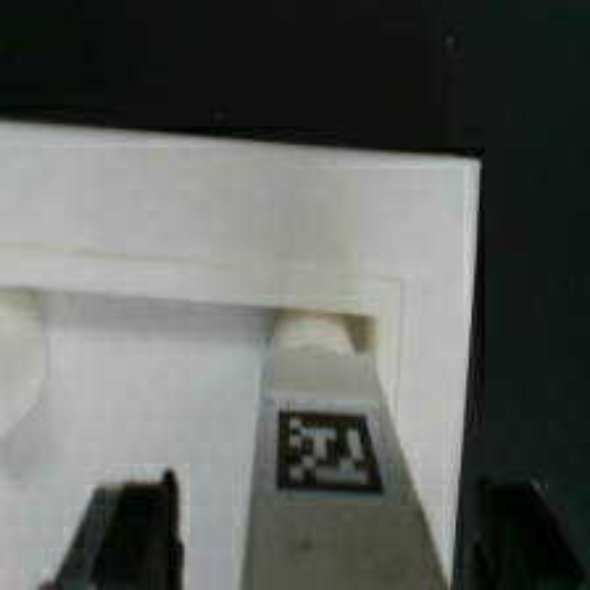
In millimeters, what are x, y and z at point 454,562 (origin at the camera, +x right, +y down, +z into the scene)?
(61, 60, 165)

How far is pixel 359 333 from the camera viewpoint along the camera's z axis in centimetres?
13.0

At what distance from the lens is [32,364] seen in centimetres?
14.4

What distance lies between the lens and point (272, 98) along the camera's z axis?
14.4 centimetres

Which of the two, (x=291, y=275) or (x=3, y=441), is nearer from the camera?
(x=291, y=275)

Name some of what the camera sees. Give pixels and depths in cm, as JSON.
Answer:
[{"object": "leg", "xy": [327, 454], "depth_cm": 8.7}, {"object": "tray", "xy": [238, 212], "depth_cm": 12.0}, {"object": "rounded socket", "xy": [317, 338], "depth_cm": 12.6}]

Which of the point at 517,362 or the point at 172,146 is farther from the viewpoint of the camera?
the point at 517,362

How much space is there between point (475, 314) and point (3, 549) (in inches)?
7.39

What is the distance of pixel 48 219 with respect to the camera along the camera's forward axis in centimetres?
12.0

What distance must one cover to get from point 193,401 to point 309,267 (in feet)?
0.20

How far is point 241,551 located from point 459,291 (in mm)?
99

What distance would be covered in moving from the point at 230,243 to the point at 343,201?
3.4 centimetres

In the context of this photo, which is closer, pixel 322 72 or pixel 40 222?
pixel 40 222

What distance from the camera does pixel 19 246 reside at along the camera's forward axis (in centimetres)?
12.2

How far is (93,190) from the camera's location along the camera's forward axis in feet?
0.39

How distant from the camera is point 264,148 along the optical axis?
118mm

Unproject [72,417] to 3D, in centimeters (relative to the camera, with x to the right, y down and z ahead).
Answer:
(-8.5, 2.7, 15.6)

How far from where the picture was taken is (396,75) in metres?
0.14
